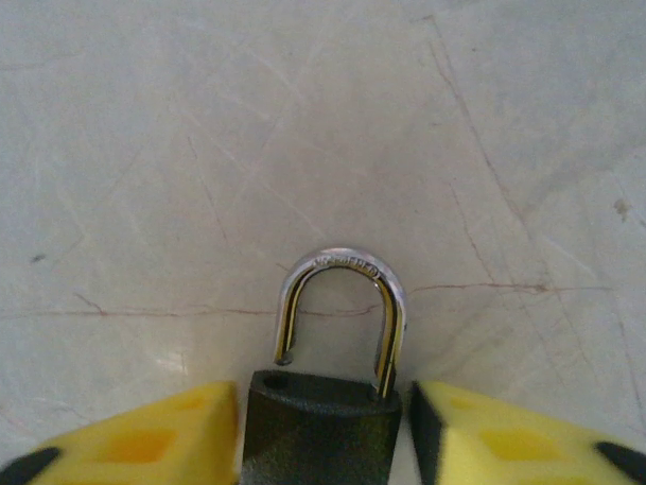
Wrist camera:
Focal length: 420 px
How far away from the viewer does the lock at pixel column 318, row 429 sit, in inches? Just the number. 3.1
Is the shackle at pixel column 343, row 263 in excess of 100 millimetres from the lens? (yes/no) No
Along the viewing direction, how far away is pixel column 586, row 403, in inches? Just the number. 3.6
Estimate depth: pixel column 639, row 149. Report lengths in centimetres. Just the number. 8.0
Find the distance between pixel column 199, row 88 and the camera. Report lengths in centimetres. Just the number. 8.2
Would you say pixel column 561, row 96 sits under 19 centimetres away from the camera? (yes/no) Yes
